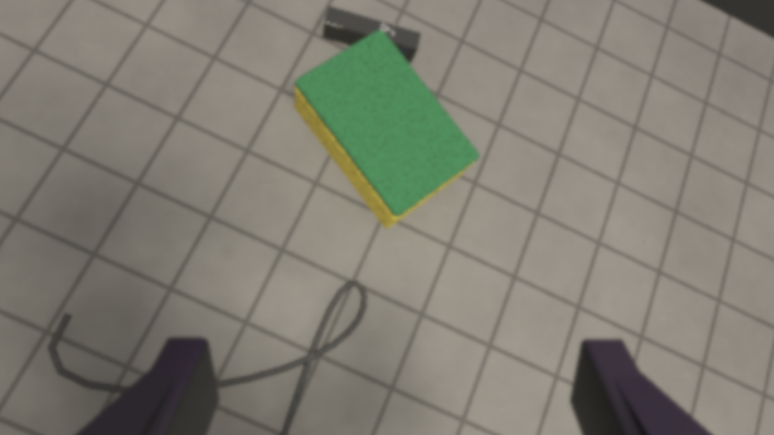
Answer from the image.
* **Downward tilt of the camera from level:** 74°
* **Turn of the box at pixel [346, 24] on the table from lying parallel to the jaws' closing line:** 12°
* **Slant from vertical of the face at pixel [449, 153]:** 90°
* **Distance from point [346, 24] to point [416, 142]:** 0.09 metres
